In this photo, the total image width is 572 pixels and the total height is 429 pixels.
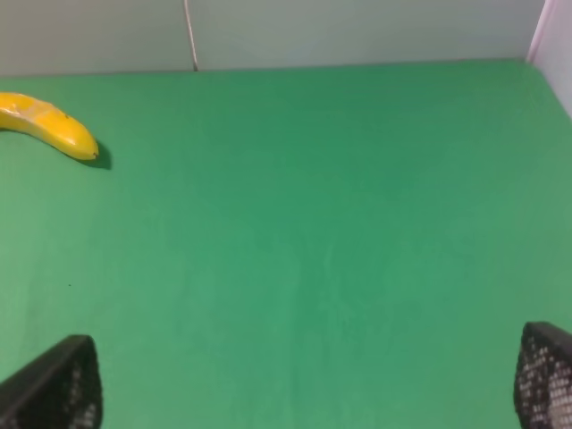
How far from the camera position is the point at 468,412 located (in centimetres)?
36.3

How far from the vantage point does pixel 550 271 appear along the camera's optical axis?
44.2cm

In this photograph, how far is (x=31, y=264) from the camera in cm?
45.8

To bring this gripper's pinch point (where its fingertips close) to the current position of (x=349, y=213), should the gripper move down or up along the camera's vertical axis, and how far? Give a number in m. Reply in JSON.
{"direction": "up", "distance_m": 0.033}

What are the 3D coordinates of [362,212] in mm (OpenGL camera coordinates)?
(68, 4, -492)

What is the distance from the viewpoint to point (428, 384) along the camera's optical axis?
0.377 m

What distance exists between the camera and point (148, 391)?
0.379 meters

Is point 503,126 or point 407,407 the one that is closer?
point 407,407

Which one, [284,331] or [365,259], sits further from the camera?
[365,259]

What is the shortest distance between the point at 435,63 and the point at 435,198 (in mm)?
230

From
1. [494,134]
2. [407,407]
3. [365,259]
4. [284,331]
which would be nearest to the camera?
[407,407]

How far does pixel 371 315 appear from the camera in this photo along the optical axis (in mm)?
416

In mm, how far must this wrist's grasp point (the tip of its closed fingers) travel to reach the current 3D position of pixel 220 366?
285

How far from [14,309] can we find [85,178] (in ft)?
0.492

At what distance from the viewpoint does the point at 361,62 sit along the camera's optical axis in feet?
2.135

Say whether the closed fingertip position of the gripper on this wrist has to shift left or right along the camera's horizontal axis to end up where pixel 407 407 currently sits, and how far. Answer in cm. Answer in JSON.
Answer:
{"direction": "right", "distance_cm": 7.7}

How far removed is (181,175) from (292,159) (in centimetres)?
11.0

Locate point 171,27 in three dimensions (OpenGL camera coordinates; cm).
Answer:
(-12.9, 21.0, -60.9)

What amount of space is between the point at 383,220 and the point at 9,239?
1.075 feet

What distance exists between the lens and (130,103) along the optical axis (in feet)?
2.005

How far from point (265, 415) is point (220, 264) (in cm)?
13.4

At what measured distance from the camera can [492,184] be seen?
1.687ft

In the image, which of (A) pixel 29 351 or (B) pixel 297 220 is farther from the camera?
(B) pixel 297 220

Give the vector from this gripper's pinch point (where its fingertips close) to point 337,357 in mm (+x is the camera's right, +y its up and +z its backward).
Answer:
(33, -72, -272)

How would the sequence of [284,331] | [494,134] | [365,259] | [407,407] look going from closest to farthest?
[407,407]
[284,331]
[365,259]
[494,134]

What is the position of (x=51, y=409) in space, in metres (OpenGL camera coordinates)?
(-0.042, -0.035, -0.098)

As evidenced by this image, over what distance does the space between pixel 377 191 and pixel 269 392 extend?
8.65 inches
